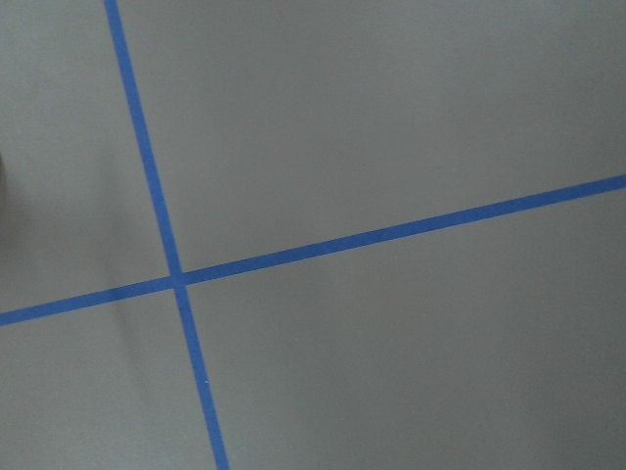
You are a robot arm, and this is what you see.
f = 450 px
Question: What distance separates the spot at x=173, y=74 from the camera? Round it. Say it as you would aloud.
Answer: fourteen inches

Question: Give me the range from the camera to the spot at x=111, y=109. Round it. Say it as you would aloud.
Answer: fourteen inches

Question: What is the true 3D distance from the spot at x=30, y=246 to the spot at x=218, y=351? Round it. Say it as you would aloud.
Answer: seven inches

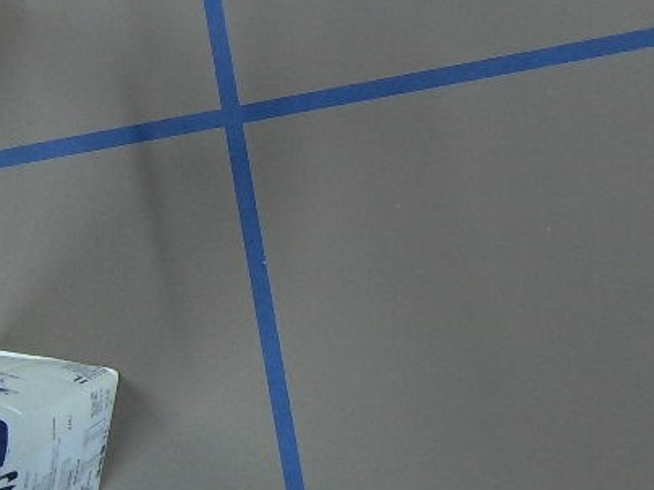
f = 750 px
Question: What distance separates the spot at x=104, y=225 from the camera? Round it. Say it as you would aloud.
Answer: seventeen inches

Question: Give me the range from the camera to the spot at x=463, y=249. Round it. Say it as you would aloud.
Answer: sixteen inches

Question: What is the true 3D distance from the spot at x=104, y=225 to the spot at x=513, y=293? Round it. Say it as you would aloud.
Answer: nine inches

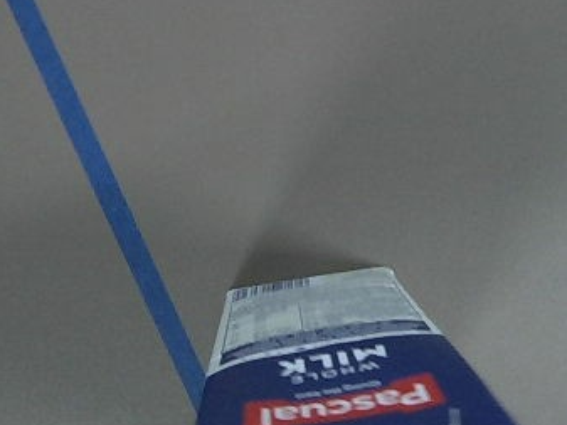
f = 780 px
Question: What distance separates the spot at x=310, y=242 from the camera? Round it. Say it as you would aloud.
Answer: thirteen inches

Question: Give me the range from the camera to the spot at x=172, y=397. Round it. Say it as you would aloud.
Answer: thirteen inches

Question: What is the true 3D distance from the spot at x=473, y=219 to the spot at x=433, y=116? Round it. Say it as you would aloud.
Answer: two inches

